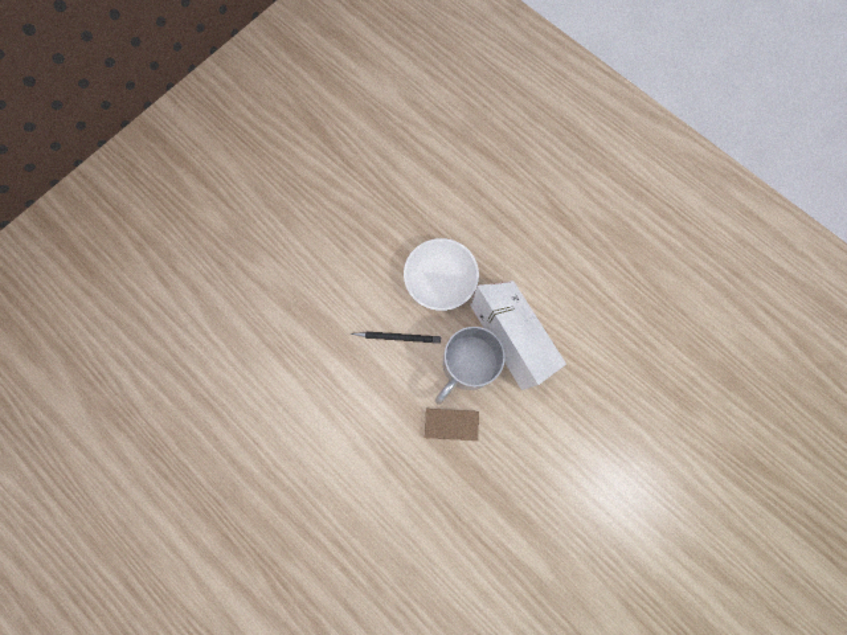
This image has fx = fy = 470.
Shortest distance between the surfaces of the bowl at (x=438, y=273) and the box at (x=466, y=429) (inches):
5.0
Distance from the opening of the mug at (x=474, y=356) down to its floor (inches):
2.3
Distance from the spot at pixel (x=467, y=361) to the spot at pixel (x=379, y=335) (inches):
4.8
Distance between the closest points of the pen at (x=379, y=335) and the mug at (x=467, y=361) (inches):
0.4
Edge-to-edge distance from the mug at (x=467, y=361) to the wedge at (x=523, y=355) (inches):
0.2
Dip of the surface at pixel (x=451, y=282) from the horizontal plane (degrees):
2
